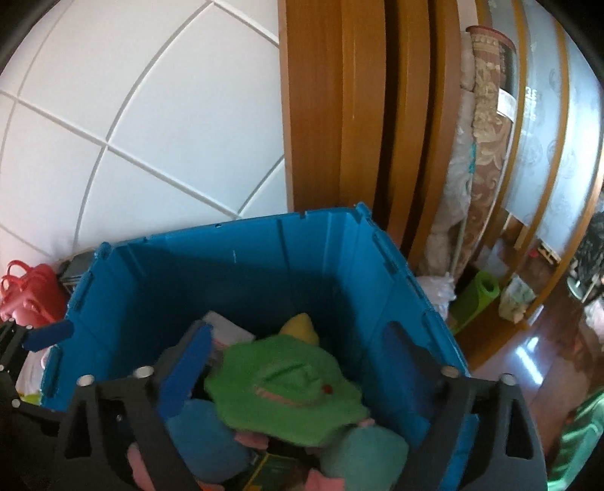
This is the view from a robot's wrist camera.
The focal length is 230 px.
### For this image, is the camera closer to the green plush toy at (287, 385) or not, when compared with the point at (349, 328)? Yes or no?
Yes

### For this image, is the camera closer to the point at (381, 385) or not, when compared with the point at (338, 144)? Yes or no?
Yes

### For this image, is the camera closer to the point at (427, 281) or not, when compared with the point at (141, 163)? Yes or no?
No

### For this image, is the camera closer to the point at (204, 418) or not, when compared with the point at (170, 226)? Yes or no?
Yes

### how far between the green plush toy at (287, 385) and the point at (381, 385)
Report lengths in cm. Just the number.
12.0

